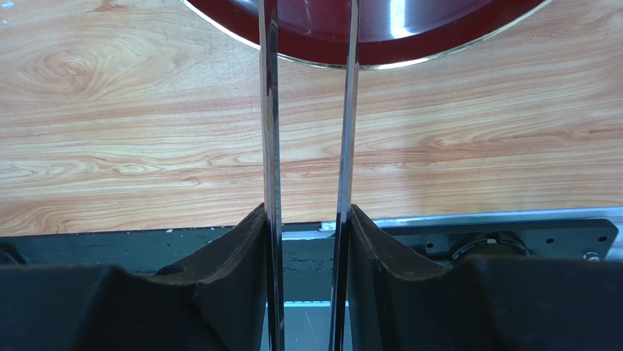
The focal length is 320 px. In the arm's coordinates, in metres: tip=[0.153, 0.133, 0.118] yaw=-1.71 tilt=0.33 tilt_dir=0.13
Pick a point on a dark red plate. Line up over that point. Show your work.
Dark red plate: at (414, 29)
Going straight down, the gripper lands at: (320, 120)
Gap right in the image ≈ 0.059 m
Gap up in the image ≈ 0.065 m
Image right, in the arm's axes = (cos(yaw), sin(yaw)) = (cos(-1.71), sin(-1.71)) = (-0.139, -0.990)
Image up, in the arm's axes = (-sin(yaw), cos(yaw)) = (0.990, -0.139)
Move = gap right × image right + gap up × image up = 0.059 × (-0.139, -0.990) + 0.065 × (0.990, -0.139) = (0.056, -0.067) m
Goal = tip + move = (0.153, 0.133) + (0.056, -0.067) = (0.209, 0.066) m
Distance to move = √(0.056² + (-0.067)²) = 0.087 m
Lined up before the move (within 0.02 m)? 0.087 ≥ 0.02, so no
